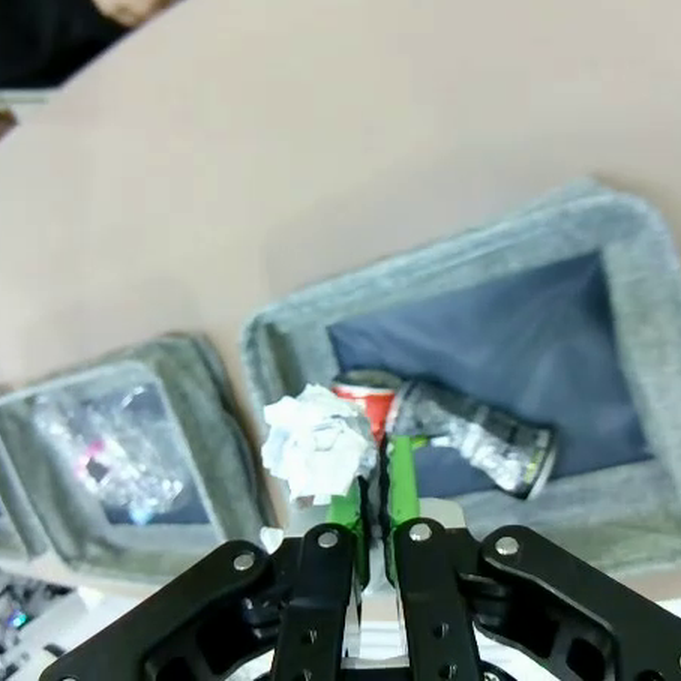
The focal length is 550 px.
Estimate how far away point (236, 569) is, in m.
0.098
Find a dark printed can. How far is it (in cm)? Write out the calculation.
Pixel: (513, 449)
Opposite edges: (392, 407), (551, 469)
Apparent size = sqrt((551 - 392)^2 + (469 - 407)^2) = 171 px
Physical size: about 11.5 cm
Distance = focal length * physical size / apparent size = 550 * 11.5 / 171 = 37.0 cm
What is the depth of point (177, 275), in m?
0.469
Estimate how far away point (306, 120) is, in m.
0.393
